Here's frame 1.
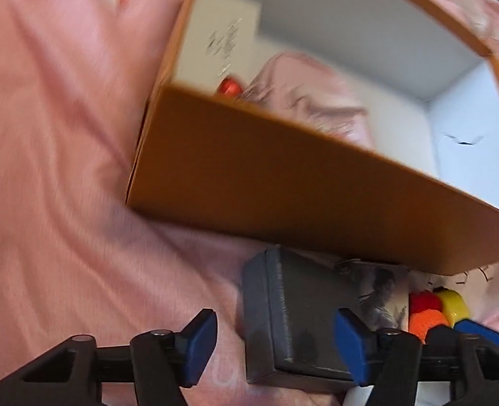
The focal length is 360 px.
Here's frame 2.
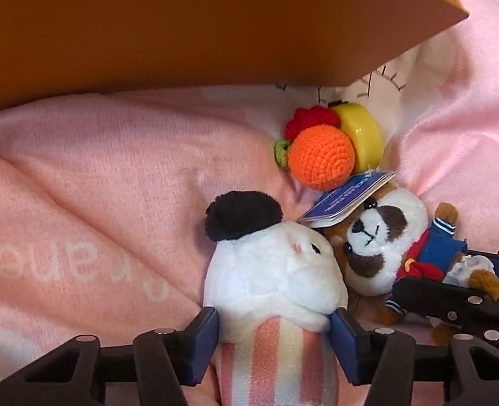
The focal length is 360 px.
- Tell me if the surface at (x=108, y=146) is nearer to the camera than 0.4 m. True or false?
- True.
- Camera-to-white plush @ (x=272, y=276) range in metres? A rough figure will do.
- Its depth is about 0.15 m.
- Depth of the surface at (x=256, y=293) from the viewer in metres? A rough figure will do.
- Depth: 0.14 m.
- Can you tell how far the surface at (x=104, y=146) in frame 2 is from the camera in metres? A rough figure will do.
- About 0.17 m from the camera.
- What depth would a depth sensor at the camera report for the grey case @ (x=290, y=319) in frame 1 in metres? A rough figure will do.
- I'd say 0.18 m.
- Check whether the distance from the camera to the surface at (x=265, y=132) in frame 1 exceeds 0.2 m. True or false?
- False.
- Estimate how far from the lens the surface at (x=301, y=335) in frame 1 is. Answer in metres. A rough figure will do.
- Looks like 0.17 m.
